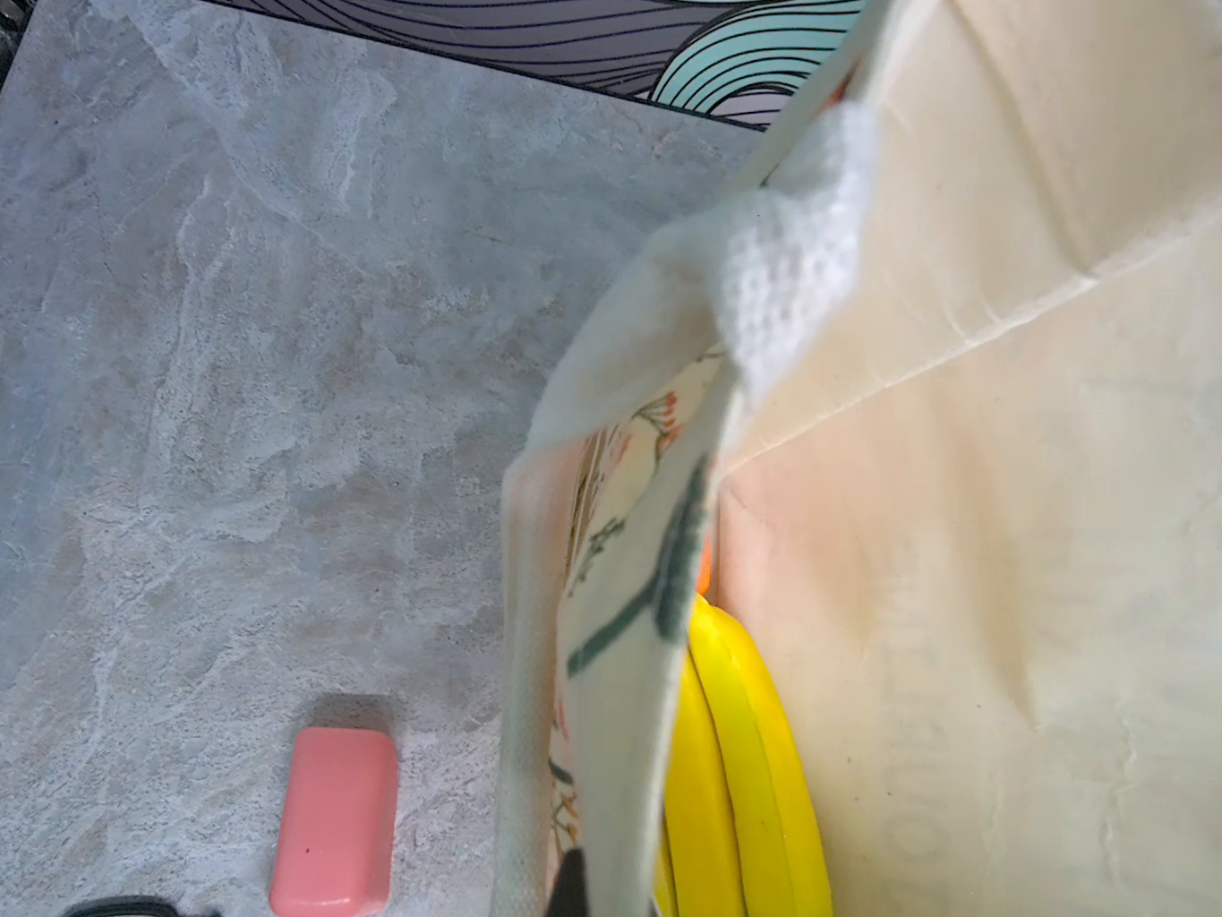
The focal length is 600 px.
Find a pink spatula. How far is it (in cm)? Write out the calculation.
Pixel: (338, 811)
Opposite edges: (269, 888), (388, 897)
Span in pixels = √((388 - 269)² + (897 - 888)²) = 119 px
Real span ≈ 5.0 cm
Depth = focal length · real span / span in pixels = 600 · 5.0 / 119 = 25.2 cm
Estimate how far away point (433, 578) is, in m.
0.335
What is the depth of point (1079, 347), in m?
0.178
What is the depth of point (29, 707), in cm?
28.2
